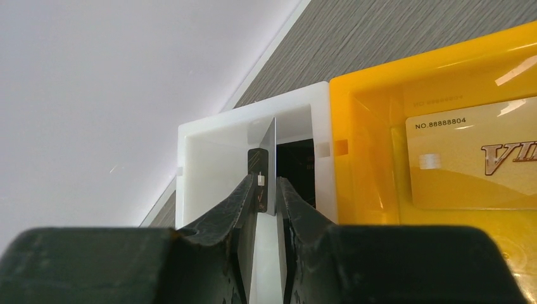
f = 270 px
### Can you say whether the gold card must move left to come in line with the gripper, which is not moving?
Yes.

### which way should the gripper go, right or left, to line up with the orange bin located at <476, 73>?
right

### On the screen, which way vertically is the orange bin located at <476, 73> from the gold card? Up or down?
up

